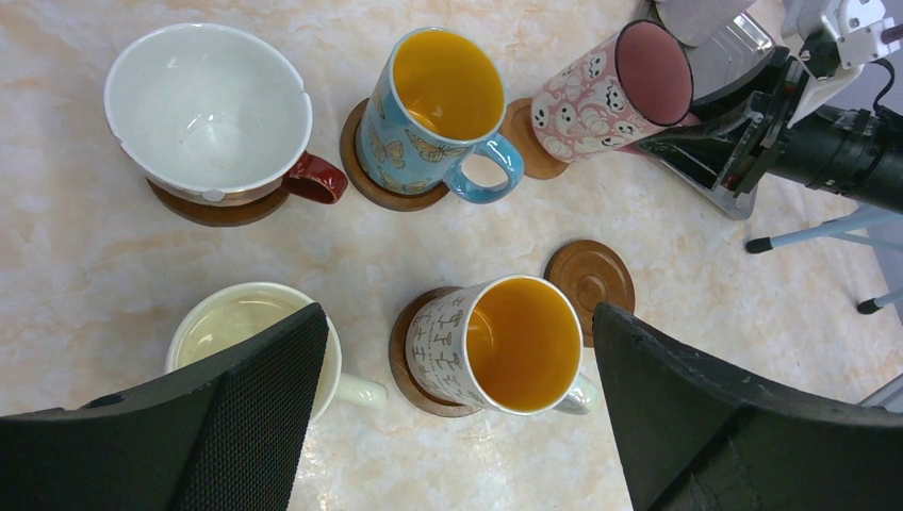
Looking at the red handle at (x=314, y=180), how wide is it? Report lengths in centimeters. 3.6cm.
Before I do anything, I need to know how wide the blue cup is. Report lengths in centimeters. 9.8cm.
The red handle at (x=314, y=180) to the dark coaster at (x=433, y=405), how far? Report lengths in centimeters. 20.1cm.
